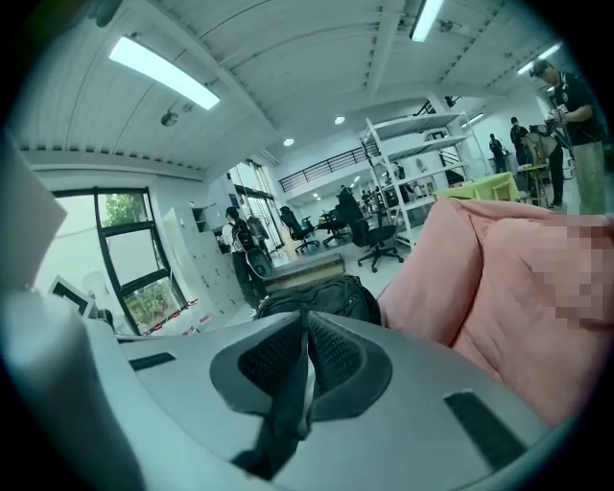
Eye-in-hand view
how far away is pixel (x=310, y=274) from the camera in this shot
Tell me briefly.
Roughly 2.33 metres.
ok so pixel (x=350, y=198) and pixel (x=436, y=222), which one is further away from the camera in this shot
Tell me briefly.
That would be pixel (x=350, y=198).
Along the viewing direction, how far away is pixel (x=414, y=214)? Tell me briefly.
Roughly 2.66 metres from the viewpoint.
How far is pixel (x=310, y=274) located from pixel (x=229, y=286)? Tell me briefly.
1.34 metres or so.
